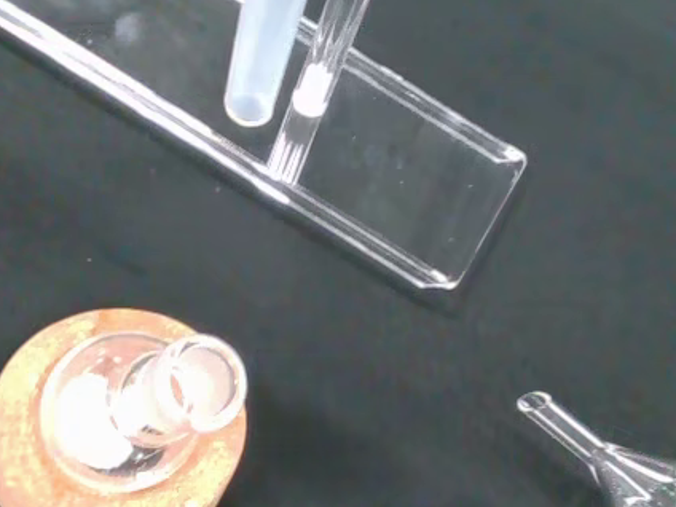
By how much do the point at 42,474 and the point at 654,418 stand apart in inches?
9.85

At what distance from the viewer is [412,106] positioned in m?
0.47

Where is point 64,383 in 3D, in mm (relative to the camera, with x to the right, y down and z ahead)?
(-87, 41, 312)

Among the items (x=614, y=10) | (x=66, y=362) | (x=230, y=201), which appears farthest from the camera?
(x=614, y=10)

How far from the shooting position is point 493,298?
1.383ft

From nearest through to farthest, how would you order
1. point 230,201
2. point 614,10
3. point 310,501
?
point 310,501 → point 230,201 → point 614,10

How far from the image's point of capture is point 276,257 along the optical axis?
1.311 ft

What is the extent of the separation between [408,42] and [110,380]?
10.43 inches

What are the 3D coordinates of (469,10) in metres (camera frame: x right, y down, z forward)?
(0.071, -0.132, 0.530)

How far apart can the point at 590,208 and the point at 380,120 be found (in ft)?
0.37

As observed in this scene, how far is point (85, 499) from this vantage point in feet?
0.99

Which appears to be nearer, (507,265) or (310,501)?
(310,501)

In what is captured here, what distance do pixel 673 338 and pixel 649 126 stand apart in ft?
0.44

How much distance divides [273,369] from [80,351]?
8.0cm

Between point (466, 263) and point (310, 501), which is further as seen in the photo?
point (466, 263)

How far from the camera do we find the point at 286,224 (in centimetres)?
41.0

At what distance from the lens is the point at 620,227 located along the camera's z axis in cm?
47.1

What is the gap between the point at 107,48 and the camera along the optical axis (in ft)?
1.43

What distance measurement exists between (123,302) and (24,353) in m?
0.05

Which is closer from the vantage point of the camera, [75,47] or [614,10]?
[75,47]

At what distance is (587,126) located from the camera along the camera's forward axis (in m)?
0.51

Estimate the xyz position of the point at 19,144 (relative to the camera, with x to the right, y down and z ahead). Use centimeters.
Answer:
(-12.6, -4.3, 39.4)

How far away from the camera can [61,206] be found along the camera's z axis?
1.257ft
